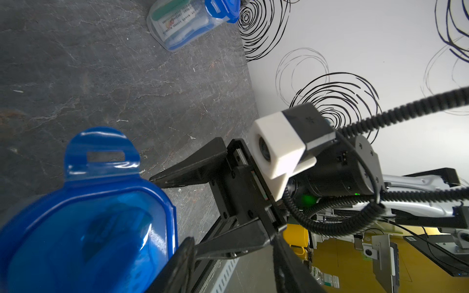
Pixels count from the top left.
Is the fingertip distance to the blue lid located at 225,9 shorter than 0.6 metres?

Yes.

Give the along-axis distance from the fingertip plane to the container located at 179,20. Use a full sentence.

Ignoring sideways offset, the container located at 179,20 is ahead of the fingertips along the approach axis by 25.8 centimetres.

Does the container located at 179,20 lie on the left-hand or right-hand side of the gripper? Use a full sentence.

The container located at 179,20 is positioned to the gripper's left.

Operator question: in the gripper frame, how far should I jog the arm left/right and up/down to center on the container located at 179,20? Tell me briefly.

Shift 8.5 centimetres left and 14.1 centimetres up.

